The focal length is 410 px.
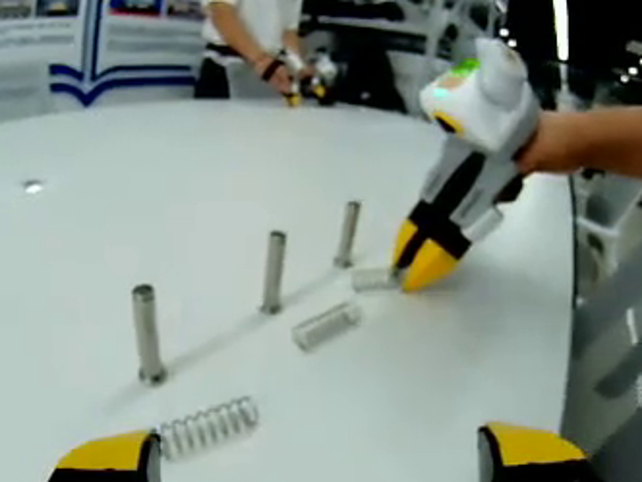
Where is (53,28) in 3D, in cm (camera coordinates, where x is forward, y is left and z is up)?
(156.8, 136.9, 110.0)

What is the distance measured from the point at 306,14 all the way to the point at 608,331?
98.14 inches

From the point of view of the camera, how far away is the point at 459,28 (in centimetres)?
242.6

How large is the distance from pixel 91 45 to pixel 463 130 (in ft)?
7.426

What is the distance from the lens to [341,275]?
1.150ft

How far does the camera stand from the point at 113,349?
22.0cm

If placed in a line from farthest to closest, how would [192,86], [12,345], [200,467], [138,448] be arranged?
[192,86] > [12,345] > [200,467] > [138,448]

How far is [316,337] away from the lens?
0.856 ft

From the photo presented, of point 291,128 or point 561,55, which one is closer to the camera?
point 291,128

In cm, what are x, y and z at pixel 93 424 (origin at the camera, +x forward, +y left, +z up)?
(16.8, 11.4, -9.2)

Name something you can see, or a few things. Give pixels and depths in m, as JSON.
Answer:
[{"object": "person", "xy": [258, 10], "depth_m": 1.389}]

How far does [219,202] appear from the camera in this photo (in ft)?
1.506

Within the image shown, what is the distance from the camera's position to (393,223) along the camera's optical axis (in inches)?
19.09

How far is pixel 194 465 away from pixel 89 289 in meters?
0.168

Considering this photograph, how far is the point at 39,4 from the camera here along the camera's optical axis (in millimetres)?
1443

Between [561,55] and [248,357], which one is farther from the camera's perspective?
[561,55]

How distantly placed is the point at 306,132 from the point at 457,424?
0.829 metres

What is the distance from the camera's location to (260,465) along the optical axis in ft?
0.562
